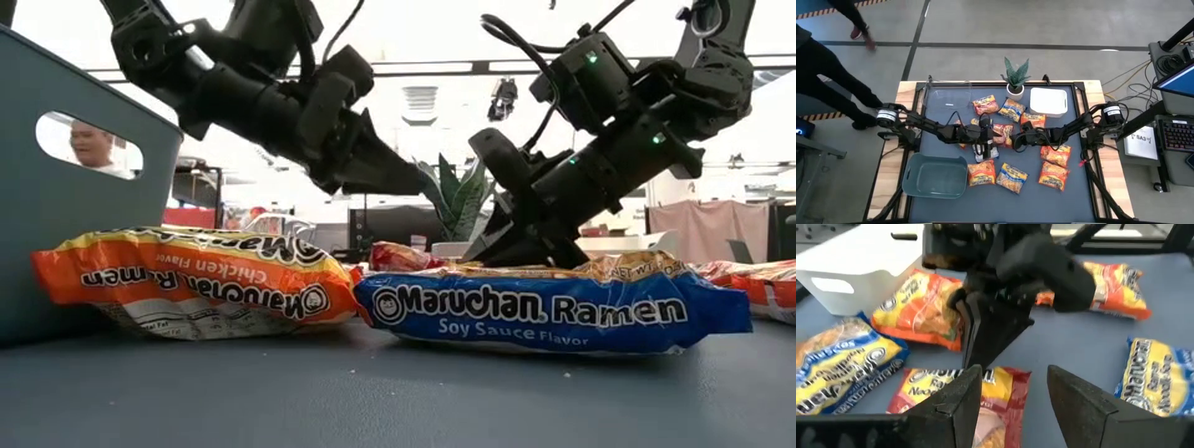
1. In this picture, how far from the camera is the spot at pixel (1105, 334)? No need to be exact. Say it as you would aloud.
two hundred seventy-five millimetres
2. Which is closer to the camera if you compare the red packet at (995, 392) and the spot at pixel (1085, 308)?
the spot at pixel (1085, 308)
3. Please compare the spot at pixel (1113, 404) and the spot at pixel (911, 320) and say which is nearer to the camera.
the spot at pixel (1113, 404)
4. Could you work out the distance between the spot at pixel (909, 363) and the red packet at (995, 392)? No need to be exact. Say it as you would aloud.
one hundred twenty-eight millimetres
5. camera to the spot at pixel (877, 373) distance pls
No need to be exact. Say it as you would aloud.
two hundred nineteen millimetres
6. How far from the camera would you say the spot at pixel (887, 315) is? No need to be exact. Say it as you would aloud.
two hundred fifty-seven millimetres
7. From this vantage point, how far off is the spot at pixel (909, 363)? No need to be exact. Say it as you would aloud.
two hundred forty-five millimetres
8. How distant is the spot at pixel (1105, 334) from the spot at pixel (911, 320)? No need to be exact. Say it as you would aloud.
two hundred fifty-five millimetres
